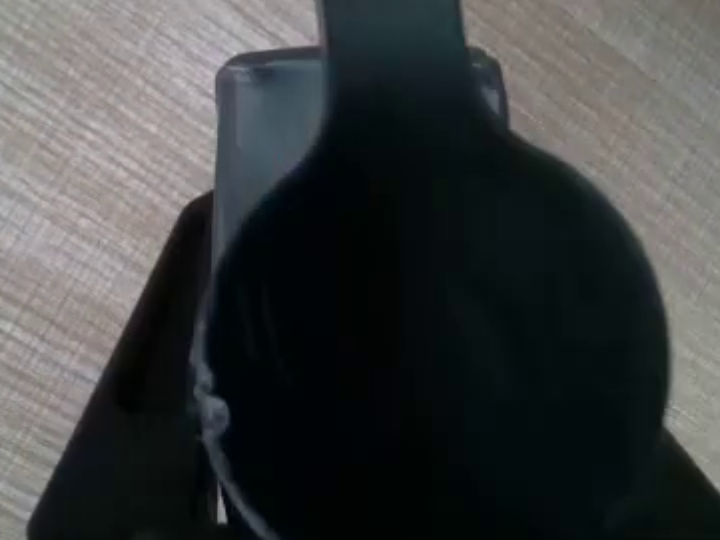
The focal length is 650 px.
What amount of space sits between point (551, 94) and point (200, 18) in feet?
0.354

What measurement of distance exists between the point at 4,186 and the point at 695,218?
0.682ft

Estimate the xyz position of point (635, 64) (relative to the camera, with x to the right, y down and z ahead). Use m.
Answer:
(0.086, -0.065, 0.215)

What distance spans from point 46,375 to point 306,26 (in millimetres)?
116

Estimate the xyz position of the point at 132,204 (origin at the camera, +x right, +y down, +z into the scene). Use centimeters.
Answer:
(-5.9, -1.7, 16.3)

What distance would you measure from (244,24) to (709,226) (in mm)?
162

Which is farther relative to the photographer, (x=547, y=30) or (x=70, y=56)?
(x=547, y=30)

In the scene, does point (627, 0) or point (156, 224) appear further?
point (627, 0)

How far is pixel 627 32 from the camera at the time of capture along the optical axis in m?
0.214

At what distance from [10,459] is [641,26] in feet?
0.739

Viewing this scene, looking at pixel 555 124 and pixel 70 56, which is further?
pixel 555 124

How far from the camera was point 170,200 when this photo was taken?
166mm

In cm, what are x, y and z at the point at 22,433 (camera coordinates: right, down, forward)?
(-8.7, 4.3, 16.0)

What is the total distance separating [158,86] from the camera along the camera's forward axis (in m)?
0.163

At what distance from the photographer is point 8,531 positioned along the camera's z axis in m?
0.163

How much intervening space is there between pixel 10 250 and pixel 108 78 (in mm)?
50

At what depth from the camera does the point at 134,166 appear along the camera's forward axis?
162 mm

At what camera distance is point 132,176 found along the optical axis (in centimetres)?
16.2

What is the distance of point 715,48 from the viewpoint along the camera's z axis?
224mm

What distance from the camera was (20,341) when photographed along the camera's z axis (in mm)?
157

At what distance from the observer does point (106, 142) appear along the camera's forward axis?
6.26 inches
